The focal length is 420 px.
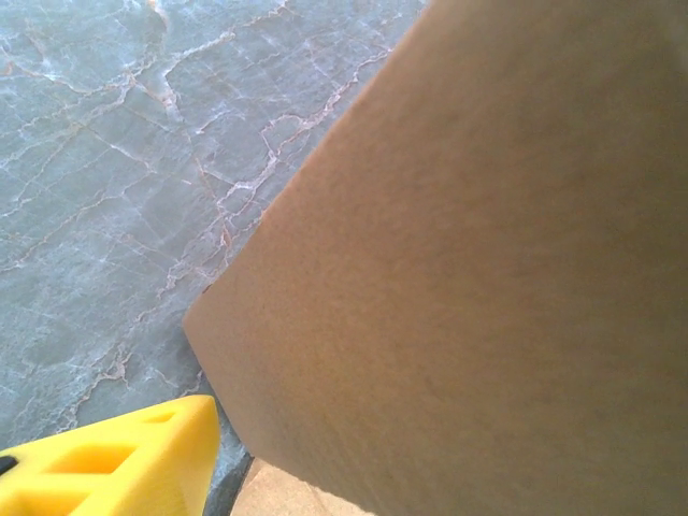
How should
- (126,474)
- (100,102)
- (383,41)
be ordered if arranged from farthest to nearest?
(383,41) > (100,102) > (126,474)

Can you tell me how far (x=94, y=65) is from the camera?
203mm

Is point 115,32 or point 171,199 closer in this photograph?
point 171,199

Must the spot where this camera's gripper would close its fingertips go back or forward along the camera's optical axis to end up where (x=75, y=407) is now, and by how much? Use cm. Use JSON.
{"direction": "forward", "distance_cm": 4.9}

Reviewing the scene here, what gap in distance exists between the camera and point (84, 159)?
0.181 metres

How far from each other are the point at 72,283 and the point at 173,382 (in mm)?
54

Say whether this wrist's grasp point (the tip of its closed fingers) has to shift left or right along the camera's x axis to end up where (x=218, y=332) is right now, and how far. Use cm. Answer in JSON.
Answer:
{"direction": "left", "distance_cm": 3.8}

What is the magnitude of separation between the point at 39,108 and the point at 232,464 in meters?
0.171

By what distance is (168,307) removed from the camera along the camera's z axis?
168 millimetres

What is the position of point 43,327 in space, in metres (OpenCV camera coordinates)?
(-0.105, 0.024, 0.149)

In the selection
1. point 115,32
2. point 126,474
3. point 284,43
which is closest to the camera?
point 126,474

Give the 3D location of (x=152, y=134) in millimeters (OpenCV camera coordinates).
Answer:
(-88, -59, 199)

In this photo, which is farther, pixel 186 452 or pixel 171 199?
pixel 171 199

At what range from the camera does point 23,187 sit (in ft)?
0.547

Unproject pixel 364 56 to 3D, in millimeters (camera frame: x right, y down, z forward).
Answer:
(18, -137, 286)

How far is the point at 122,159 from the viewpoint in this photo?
188 millimetres

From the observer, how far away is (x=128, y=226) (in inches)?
6.93

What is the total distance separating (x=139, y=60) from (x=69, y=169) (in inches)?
2.94

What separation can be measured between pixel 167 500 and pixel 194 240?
0.129 m

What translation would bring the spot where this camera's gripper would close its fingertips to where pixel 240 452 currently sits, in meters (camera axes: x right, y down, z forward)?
(-0.038, 0.037, 0.063)

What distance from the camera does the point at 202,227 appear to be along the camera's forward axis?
189mm

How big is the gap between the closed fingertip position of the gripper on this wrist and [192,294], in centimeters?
10.4

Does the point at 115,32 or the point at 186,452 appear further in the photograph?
the point at 115,32

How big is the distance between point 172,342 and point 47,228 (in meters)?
0.066

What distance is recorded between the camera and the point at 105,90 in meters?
0.199

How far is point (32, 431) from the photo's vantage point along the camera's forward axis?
136 mm
